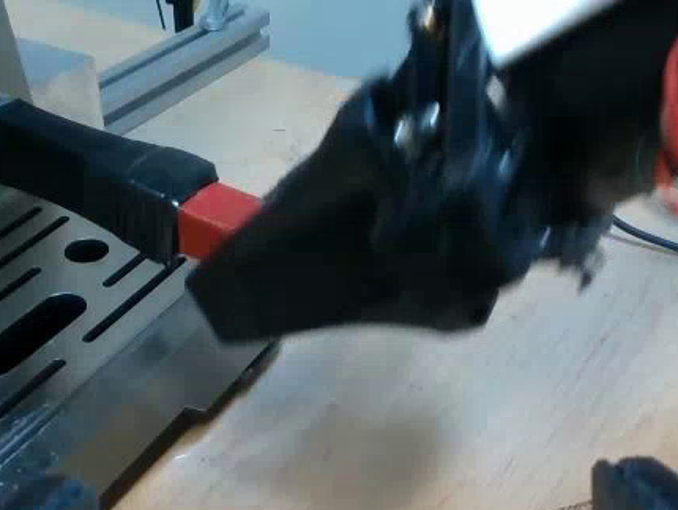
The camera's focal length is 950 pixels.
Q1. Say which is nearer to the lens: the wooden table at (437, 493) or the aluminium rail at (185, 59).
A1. The wooden table.

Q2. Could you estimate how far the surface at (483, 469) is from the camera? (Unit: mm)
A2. 393mm.

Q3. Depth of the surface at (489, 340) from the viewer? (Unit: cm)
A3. 46.7cm.

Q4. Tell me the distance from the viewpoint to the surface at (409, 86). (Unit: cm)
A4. 21.4cm.

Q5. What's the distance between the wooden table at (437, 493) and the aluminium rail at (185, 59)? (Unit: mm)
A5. 399mm.

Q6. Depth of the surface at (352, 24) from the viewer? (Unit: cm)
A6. 117.1cm.

